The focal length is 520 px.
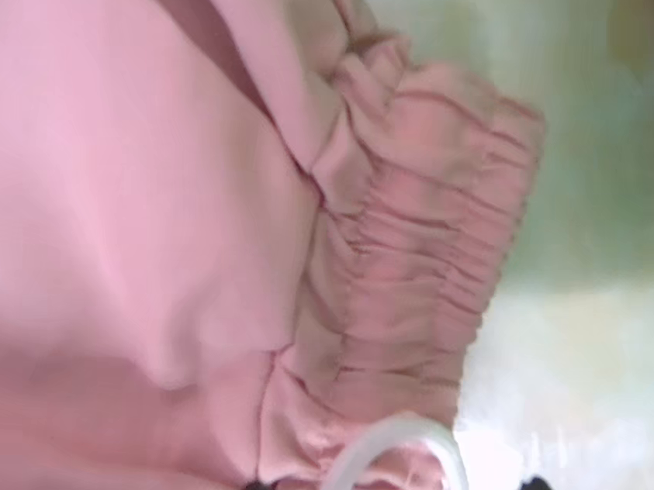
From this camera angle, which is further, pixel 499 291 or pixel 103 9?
pixel 499 291

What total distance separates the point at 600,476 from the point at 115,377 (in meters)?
0.125

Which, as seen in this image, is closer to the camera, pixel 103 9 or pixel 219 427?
pixel 103 9

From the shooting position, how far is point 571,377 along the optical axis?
0.428 ft

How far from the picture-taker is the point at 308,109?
102mm

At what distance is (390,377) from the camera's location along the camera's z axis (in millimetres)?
113

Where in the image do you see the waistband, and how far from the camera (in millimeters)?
[416,246], 107 millimeters

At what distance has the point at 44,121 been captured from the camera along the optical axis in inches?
4.32

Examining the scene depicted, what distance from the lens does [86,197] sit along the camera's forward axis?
11.2 centimetres

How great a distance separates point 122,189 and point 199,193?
0.052 ft

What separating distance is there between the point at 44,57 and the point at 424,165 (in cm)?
7.6

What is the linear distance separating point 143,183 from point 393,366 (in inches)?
2.43

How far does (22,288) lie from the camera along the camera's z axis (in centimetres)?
12.1

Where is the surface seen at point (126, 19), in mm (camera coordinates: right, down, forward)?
(-37, -40, 101)

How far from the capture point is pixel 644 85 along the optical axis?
0.371 feet

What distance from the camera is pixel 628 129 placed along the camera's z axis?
0.115 m

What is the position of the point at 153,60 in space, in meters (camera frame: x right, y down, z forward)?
(-0.032, -0.033, 0.102)
